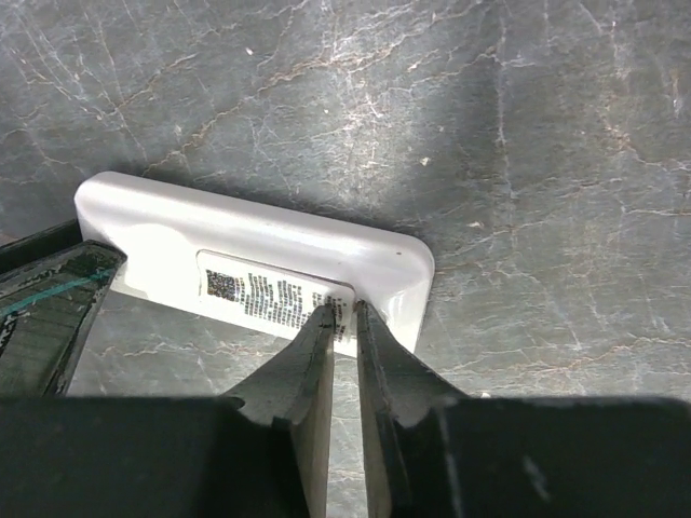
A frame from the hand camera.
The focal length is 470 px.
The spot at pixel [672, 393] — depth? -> It's 15.7 cm away.
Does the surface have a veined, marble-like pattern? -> Yes, it does.
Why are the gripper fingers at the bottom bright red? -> The gripper fingers are not red; they are dark grey or black.
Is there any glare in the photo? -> Yes, a bright reflection near the top middle.
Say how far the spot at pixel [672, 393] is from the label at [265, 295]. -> roughly 14.3 cm
